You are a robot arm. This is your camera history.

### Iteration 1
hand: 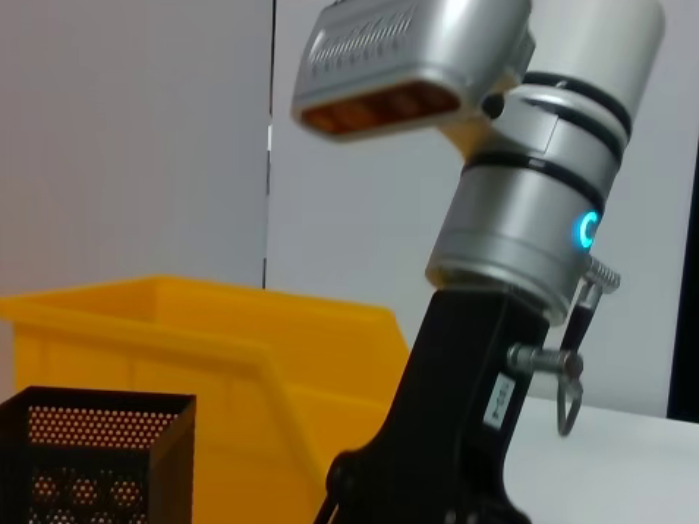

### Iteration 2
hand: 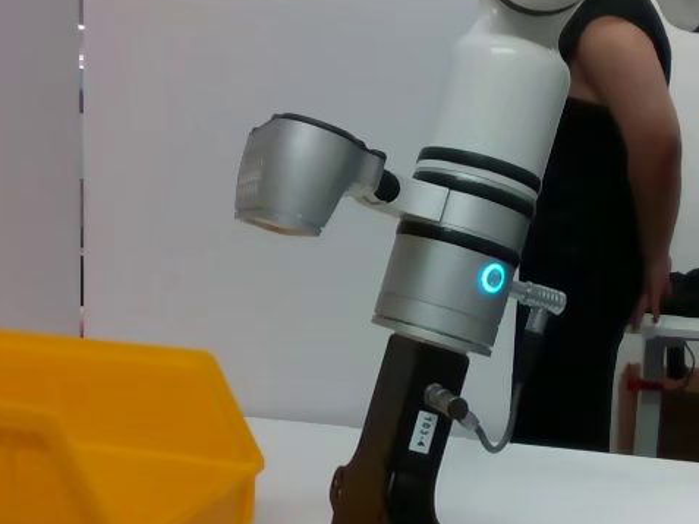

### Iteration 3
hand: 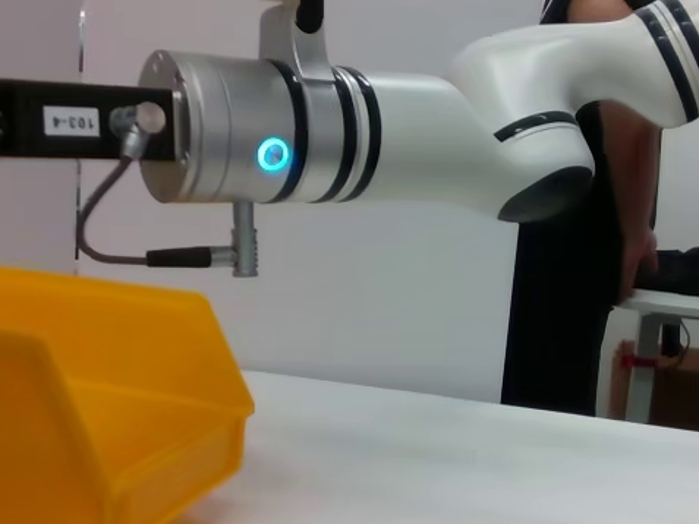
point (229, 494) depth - 53.9 cm
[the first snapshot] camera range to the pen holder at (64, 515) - 32.0 cm
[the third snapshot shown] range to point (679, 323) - 231.2 cm
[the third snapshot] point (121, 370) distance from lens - 52.3 cm
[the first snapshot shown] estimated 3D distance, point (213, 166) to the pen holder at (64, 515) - 54.9 cm
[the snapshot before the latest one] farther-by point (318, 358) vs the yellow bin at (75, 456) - 44.7 cm
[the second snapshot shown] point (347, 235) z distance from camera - 81.3 cm
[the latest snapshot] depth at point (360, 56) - 79.1 cm
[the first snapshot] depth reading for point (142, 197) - 74.3 cm
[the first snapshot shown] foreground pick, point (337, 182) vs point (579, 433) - Point (579, 433)
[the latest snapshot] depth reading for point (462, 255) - 79.3 cm
